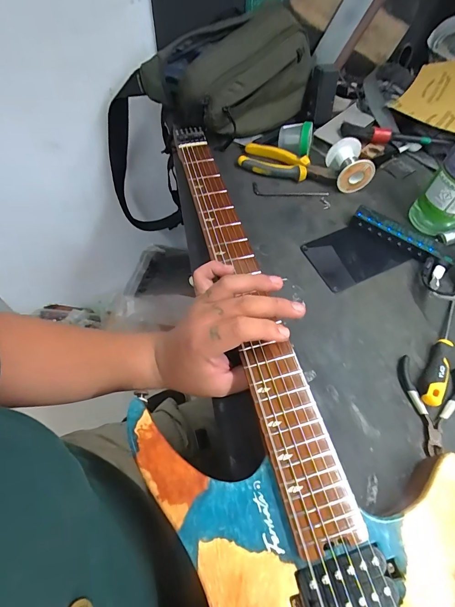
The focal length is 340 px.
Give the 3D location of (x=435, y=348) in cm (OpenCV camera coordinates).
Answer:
(23.4, 5.0, 38.0)

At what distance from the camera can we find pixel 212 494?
0.273m

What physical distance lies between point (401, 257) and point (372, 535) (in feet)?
1.074

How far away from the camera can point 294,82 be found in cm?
54.1

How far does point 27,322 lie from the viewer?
1.270 ft

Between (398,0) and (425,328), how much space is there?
0.522 m

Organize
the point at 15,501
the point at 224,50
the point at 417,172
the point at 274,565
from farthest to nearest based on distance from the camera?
1. the point at 417,172
2. the point at 224,50
3. the point at 274,565
4. the point at 15,501

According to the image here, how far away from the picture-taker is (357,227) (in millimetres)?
462

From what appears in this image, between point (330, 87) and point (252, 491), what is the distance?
1.876ft

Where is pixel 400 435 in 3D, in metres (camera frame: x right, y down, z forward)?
(0.175, 0.133, 0.340)

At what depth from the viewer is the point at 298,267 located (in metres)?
0.440

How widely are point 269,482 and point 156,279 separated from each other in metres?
0.792

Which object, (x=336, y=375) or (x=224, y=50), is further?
(x=224, y=50)

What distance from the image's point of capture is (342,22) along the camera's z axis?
21.19 inches

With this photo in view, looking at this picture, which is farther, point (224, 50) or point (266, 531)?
point (224, 50)

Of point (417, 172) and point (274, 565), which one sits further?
point (417, 172)

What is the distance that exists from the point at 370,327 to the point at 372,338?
0.044 ft

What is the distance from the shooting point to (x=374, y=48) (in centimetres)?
61.0

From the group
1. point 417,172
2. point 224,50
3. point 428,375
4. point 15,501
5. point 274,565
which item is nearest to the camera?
point 15,501

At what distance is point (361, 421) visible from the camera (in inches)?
13.68

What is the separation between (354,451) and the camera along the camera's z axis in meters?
0.333

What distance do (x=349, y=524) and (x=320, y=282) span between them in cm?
26.4

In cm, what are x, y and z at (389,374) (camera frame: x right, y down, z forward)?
(18.0, 7.9, 37.4)
